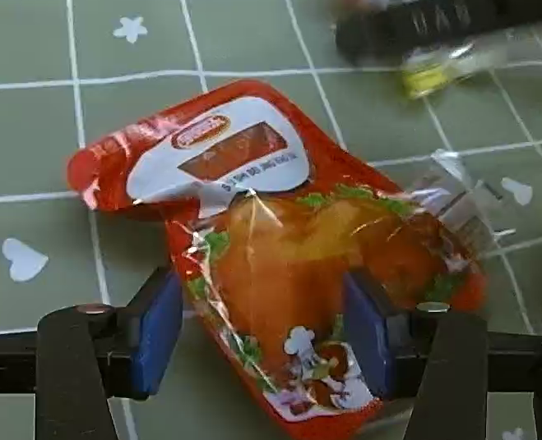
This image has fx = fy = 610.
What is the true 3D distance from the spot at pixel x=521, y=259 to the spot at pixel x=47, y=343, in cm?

20.3 cm.

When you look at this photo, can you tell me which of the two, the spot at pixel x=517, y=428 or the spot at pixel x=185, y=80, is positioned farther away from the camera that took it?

The spot at pixel x=185, y=80.

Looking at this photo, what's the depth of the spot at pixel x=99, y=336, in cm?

9.8 cm.

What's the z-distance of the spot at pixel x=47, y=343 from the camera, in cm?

8.8 cm.

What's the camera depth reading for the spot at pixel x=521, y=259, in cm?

23.9 cm.

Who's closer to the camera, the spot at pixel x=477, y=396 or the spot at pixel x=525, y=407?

The spot at pixel x=477, y=396.

